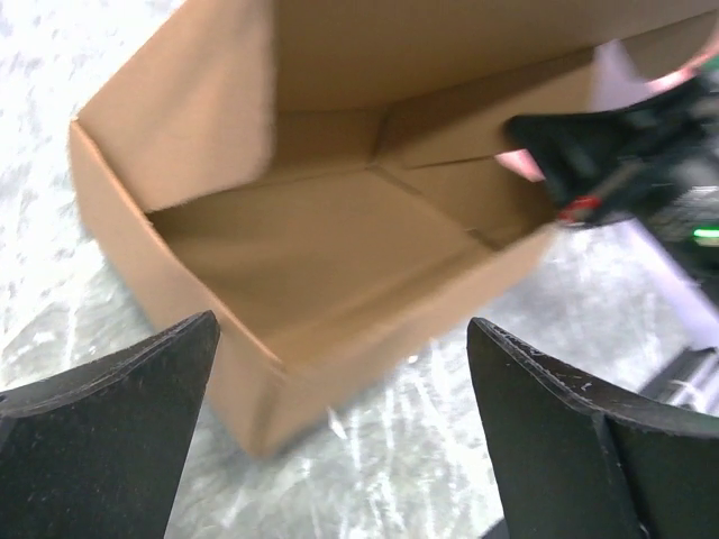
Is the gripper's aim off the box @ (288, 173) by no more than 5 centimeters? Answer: No
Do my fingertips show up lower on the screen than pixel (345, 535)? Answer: No
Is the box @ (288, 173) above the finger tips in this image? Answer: Yes
